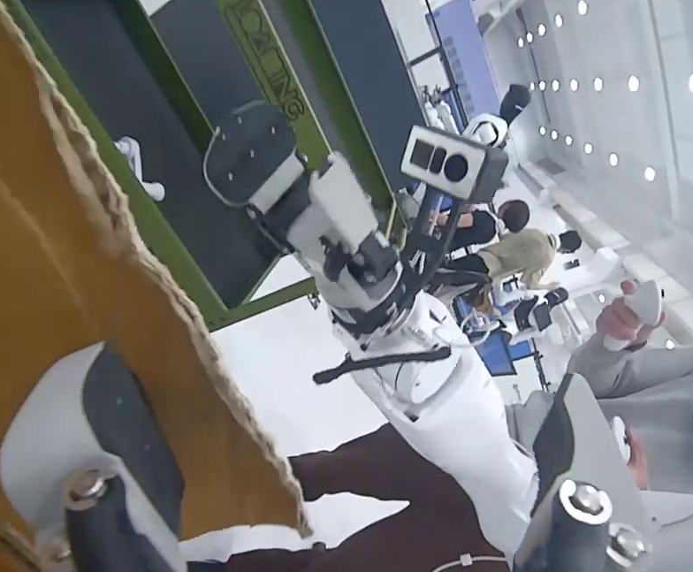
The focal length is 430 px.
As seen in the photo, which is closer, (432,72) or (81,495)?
(81,495)

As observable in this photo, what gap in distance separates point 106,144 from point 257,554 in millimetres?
948

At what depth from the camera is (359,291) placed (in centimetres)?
27.4

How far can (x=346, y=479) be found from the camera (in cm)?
94.6

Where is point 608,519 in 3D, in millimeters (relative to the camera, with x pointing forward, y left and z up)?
(70, -49, -42)

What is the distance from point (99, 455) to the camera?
0.077 m

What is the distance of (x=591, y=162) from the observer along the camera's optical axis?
6796mm

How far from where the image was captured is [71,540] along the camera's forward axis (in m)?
0.063

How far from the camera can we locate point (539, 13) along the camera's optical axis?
20.546 feet

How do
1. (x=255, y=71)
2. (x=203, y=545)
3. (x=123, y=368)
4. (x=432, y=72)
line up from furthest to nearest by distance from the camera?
(x=432, y=72) → (x=203, y=545) → (x=255, y=71) → (x=123, y=368)

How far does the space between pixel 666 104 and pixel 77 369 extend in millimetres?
6615

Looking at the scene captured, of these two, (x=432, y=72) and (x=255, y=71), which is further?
(x=432, y=72)

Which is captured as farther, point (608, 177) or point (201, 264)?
point (608, 177)

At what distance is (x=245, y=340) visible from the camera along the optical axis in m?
1.701

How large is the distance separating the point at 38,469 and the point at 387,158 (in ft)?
4.228

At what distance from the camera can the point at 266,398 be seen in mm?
1645

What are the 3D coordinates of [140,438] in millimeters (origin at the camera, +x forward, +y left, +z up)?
(94, 48, -35)

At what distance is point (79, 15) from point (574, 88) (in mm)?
7359

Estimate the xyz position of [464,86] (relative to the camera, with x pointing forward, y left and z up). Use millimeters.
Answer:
(5400, -1413, 2373)

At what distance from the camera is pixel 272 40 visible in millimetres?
606

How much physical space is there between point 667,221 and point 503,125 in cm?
407.0

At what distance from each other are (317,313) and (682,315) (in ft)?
17.787

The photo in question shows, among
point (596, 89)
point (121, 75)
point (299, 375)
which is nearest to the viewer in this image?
point (121, 75)
